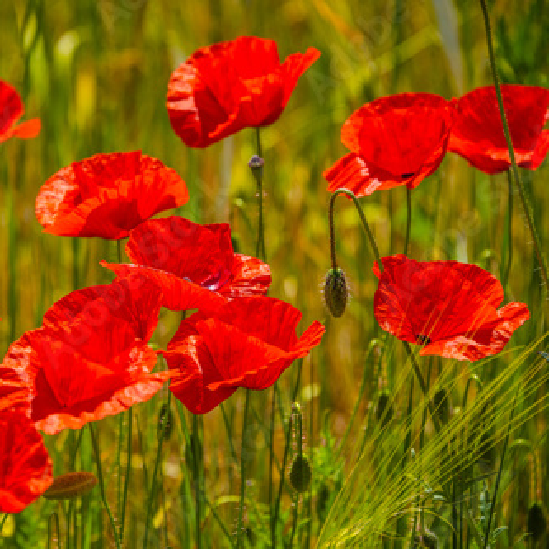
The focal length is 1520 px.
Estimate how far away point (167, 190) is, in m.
0.680
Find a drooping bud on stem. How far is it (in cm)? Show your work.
Location: (300, 460)
Edge pixels: (297, 403), (300, 492)
Apparent size = √((300 - 297)² + (492 - 403)²) = 89 px
Physical size ≈ 3.9 cm
Depth = focal length × physical size / apparent size = 1520 × 3.9 / 89 = 66.6 cm
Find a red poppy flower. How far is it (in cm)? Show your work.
Location: (84, 358)
Edge pixels: (0, 409), (159, 302)
Apparent size = √((159 - 0)² + (409 - 302)²) = 192 px
Physical size ≈ 7.4 cm
Depth = focal length × physical size / apparent size = 1520 × 7.4 / 192 = 58.6 cm
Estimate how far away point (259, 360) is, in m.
0.593
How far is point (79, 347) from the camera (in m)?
0.587
